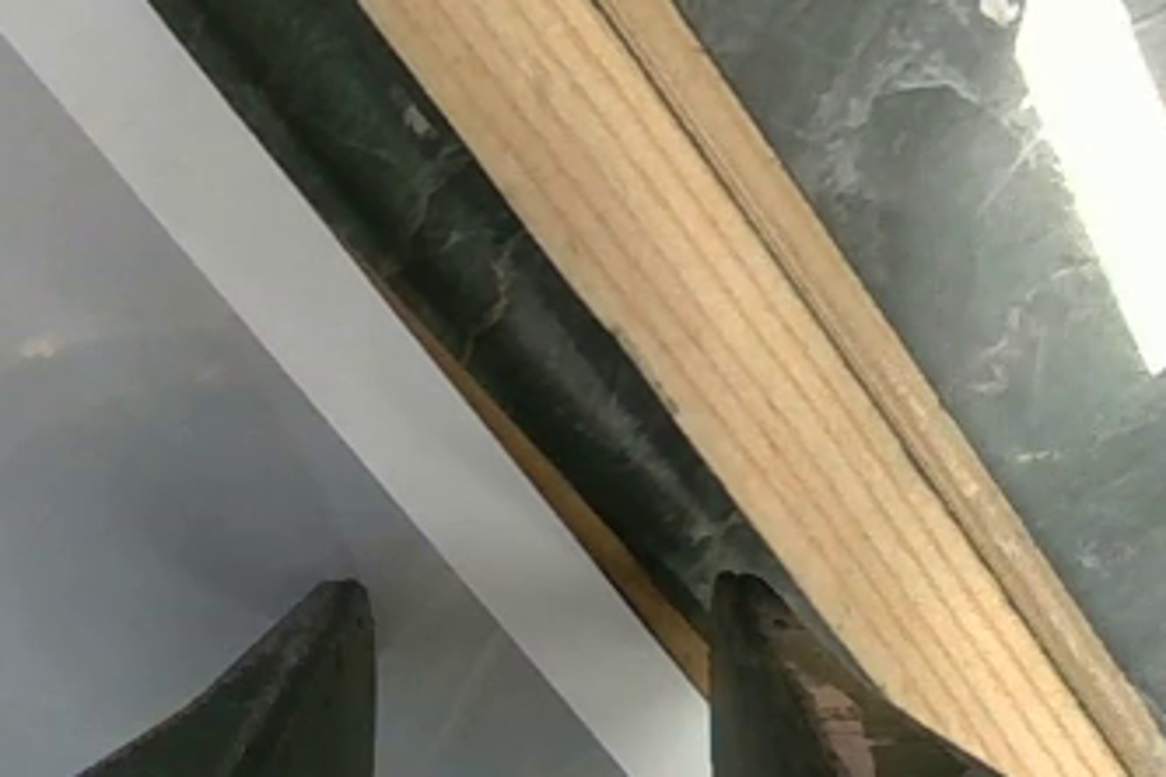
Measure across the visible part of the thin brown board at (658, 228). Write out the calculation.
Physical size ~ 2.2 cm
Edges: (578, 288), (769, 146)
Size in pixels = sqrt((769 - 578)**2 + (288 - 146)**2) = 238 px
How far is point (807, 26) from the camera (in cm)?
13.5
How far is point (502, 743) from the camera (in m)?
0.161
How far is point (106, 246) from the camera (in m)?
0.139
